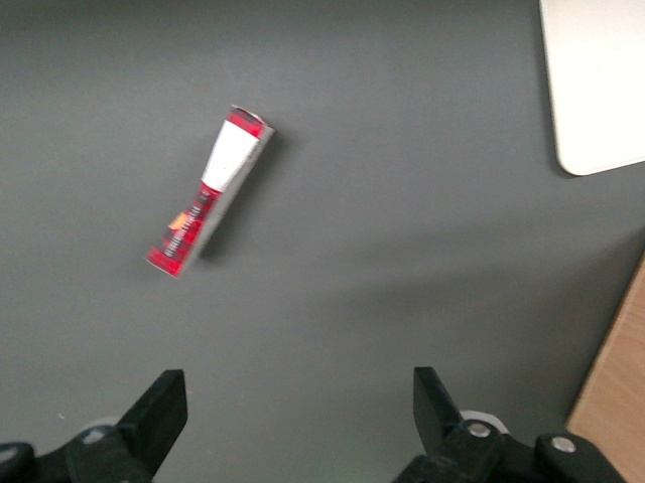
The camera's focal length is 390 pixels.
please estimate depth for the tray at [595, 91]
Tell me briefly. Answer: About 20.4 inches from the camera.
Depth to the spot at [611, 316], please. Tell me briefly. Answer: Depth: 23.4 inches.
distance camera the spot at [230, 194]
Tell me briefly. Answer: Depth: 20.5 inches.
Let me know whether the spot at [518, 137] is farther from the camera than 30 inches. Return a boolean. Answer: False
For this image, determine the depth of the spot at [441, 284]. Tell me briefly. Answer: 22.8 inches, roughly.
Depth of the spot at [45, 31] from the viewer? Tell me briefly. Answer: Roughly 19.7 inches.
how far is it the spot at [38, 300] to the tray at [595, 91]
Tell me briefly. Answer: 33.1 inches or so.
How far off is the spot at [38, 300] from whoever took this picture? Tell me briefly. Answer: Looks like 22.9 inches.
